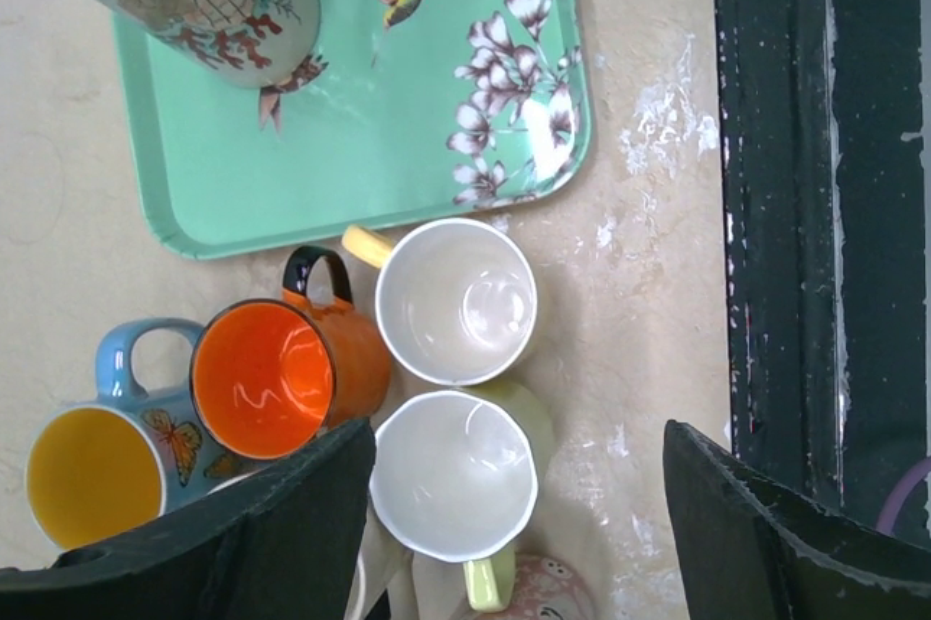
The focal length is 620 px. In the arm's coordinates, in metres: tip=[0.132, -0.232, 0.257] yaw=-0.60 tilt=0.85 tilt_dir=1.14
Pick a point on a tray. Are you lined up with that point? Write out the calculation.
Tray: at (432, 133)
Where the gripper would land if lowered straight down: (606, 368)
Error right in the image ≈ -0.113 m
Error up in the image ≈ 0.149 m
Image right, in the arm's axes = (cos(yaw), sin(yaw)) = (cos(-0.60), sin(-0.60)) = (0.825, -0.565)
Image up, in the arm's axes = (-sin(yaw), cos(yaw)) = (0.565, 0.825)
Move = error right × image right + error up × image up = -0.113 × (0.825, -0.565) + 0.149 × (0.565, 0.825) = (-0.009, 0.187) m
Goal = tip + move = (0.132, -0.232) + (-0.009, 0.187) = (0.123, -0.045) m
Distance to move = √((-0.009)² + 0.187²) = 0.187 m
Lined up (within 0.02 m)? 0.187 ≥ 0.02, so no
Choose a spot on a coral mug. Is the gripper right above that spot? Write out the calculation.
Coral mug: at (292, 359)
Where the gripper would land if lowered straight down: (606, 368)
Error right in the image ≈ -0.205 m
Error up in the image ≈ 0.002 m
Image right, in the arm's axes = (cos(yaw), sin(yaw)) = (cos(-0.60), sin(-0.60)) = (0.825, -0.565)
Image up, in the arm's axes = (-sin(yaw), cos(yaw)) = (0.565, 0.825)
Move = error right × image right + error up × image up = -0.205 × (0.825, -0.565) + 0.002 × (0.565, 0.825) = (-0.168, 0.117) m
Goal = tip + move = (0.132, -0.232) + (-0.168, 0.117) = (-0.036, -0.115) m
Distance to move = √((-0.168)² + 0.117²) = 0.205 m
Lined up (within 0.02 m)? 0.205 ≥ 0.02, so no
